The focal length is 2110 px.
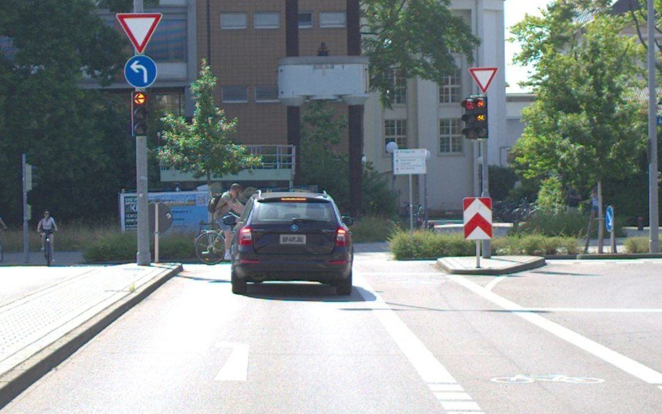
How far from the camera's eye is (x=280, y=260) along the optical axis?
95.6ft

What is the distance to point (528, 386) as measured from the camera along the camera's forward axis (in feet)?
53.6

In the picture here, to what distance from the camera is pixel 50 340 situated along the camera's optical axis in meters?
18.8

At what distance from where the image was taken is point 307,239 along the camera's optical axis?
96.9 feet

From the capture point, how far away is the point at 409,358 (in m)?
19.2

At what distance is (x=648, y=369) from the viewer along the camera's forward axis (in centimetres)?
1813

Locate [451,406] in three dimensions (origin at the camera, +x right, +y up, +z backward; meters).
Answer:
(0.85, -1.40, -14.92)

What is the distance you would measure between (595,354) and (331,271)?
1017 centimetres

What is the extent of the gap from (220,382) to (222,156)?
4944cm

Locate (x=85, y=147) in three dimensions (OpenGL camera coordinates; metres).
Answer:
(-9.05, 2.18, -77.62)

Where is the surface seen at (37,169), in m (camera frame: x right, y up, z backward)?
(-10.80, 1.39, -77.43)

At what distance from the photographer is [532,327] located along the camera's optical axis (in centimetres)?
2324

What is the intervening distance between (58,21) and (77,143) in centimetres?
464

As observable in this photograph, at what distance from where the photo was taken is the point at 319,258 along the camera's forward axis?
29358 mm

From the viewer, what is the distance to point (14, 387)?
14573 mm
